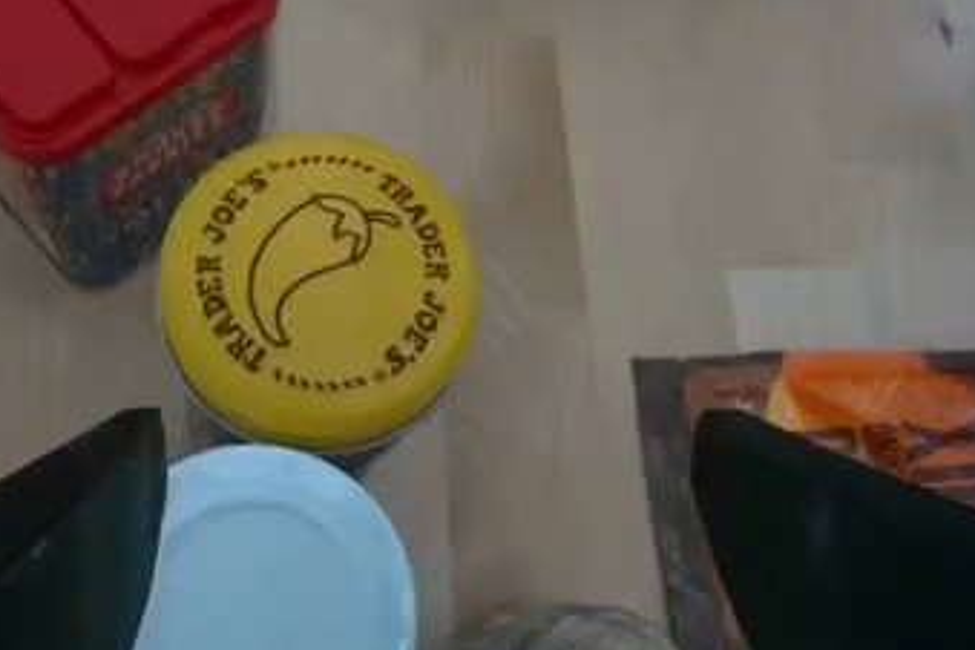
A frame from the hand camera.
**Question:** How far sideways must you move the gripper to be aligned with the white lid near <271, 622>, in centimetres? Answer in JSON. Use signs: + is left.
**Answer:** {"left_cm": 2}

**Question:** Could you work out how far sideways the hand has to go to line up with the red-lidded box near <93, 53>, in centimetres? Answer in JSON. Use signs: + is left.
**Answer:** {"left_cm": 6}

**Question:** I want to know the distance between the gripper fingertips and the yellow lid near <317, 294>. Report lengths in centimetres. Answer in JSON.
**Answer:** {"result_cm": 4}

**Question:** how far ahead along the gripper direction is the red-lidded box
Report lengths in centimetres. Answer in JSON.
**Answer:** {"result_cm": 8}

